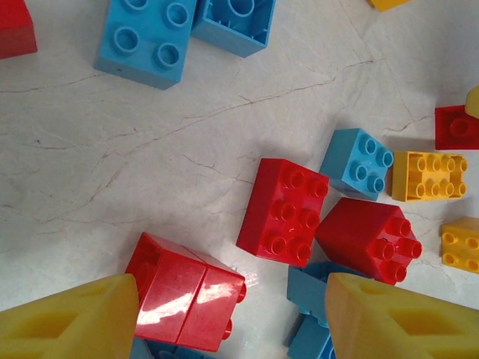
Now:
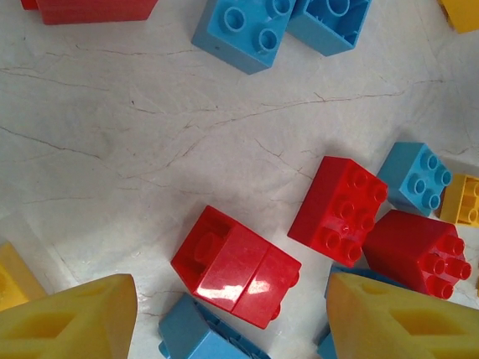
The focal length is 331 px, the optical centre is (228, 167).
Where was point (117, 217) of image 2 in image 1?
[44, 264]
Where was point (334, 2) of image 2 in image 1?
[237, 2]
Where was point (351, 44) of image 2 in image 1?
[263, 43]
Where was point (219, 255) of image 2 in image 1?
[150, 288]
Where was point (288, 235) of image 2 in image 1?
[237, 244]
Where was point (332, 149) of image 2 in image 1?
[268, 150]
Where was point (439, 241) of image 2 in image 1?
[386, 226]
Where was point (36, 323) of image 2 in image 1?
on the gripper
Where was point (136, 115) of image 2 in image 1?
[44, 154]
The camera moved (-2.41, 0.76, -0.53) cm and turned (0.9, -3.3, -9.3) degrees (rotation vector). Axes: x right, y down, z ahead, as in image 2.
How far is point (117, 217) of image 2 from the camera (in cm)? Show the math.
Same point in image 1: (44, 264)
Lens distortion: small
Without the rotation = (44, 264) rotated by (-0.9, 3.3, 9.3) degrees = (54, 238)
Shift in x = 54 - 117 = -63 px
Pixels from centre = 54 - 228 = -174 px
Depth = (focal length × move right - pixels from centre × move ahead) / shift = (331 × (-2.41) - (-174) × (-0.53)) / (-63) = (-797.71 - 92.22) / (-63) = -889.93 / (-63) = 14.1 cm
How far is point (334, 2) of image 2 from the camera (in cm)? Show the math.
Same point in image 1: (237, 2)
Lens distortion: small
Without the rotation = (237, 2) rotated by (-0.9, 3.3, 9.3) degrees = (282, 13)
Shift in x = 282 - 334 = -52 px
Pixels from centre = 282 - 228 = 54 px
Depth = (focal length × move right - pixels from centre × move ahead) / shift = (331 × (-2.41) - 54 × (-0.53)) / (-52) = (-797.71 - (-28.62)) / (-52) = -769.09 / (-52) = 14.8 cm
